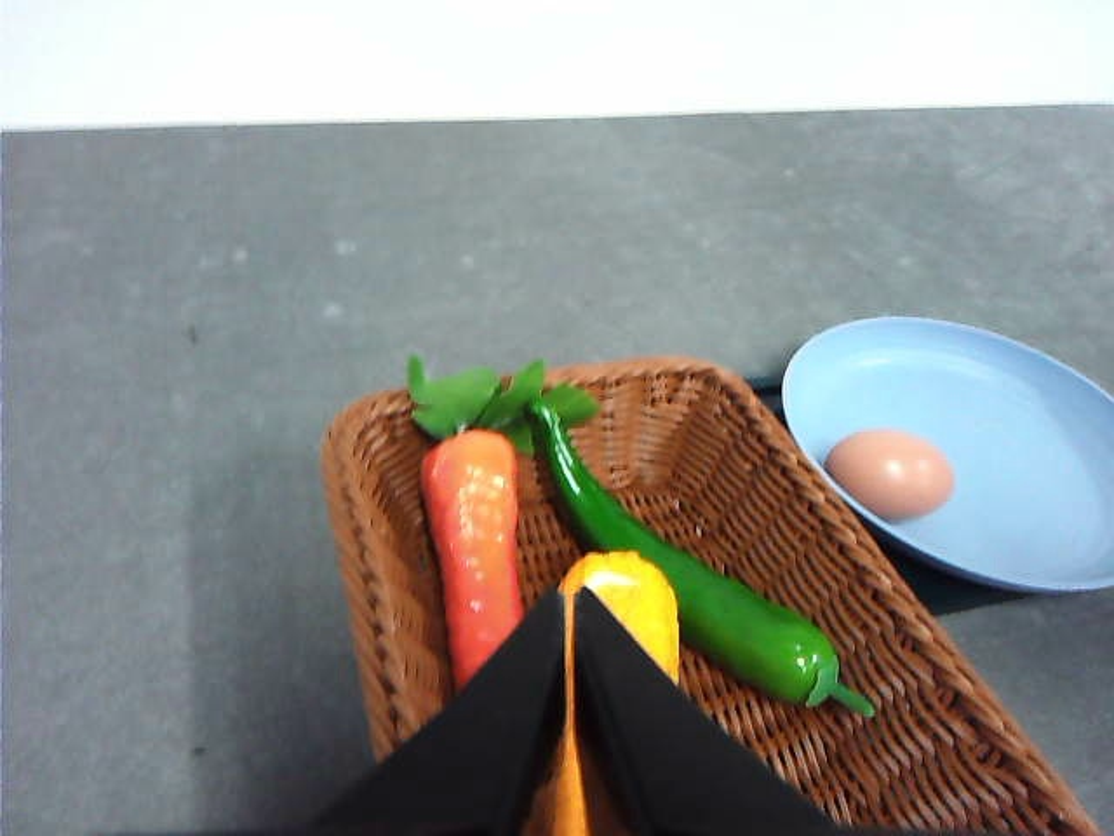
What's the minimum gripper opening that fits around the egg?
0.052 meters
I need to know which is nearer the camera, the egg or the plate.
the egg
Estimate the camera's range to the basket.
0.390 meters
